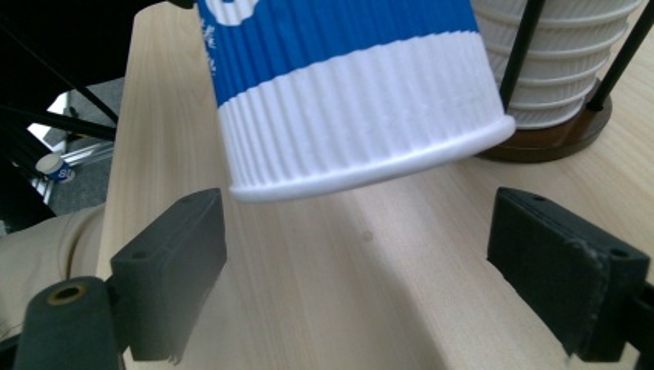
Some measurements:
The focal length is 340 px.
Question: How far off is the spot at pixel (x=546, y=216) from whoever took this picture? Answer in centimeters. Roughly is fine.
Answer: 8 cm

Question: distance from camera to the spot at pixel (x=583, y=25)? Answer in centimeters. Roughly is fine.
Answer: 14 cm

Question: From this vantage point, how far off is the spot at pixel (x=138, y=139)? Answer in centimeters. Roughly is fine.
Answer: 25 cm

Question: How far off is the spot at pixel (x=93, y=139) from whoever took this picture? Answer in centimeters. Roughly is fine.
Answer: 103 cm

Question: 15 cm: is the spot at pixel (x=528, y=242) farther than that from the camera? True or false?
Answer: false

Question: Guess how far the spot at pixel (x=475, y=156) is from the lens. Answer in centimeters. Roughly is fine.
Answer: 20 cm

